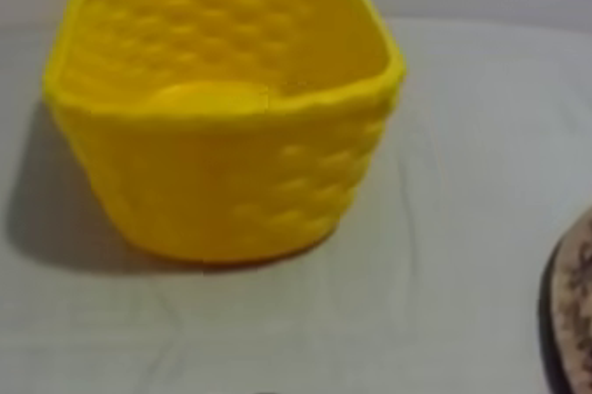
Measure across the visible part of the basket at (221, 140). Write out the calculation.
True size ≈ 17.8 cm
Edge pixels: (51, 114), (391, 114)
Size in pixels = 391 − 51 = 340 px
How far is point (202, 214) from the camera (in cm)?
36.0
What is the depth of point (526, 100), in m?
0.538
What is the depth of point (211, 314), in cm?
37.8
